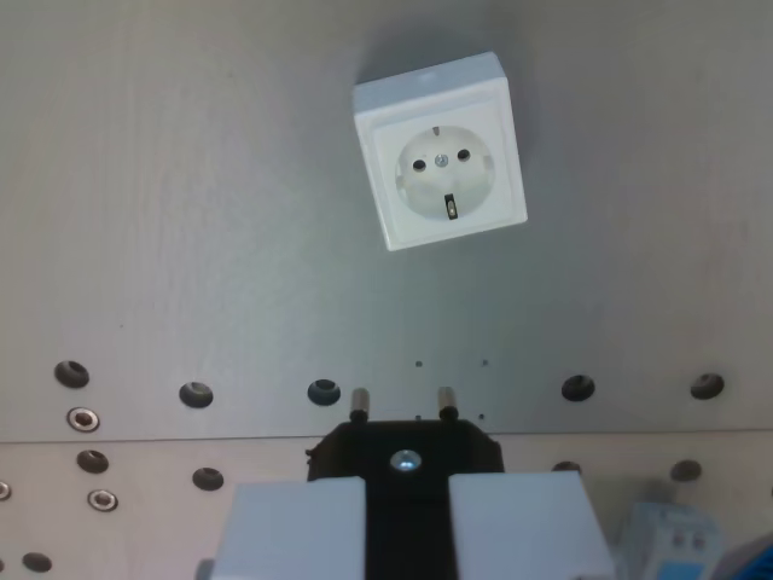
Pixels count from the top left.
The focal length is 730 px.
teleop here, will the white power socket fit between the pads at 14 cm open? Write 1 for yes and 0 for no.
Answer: 1
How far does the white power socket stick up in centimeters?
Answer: 5.1 cm
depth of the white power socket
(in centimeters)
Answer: 30.4 cm
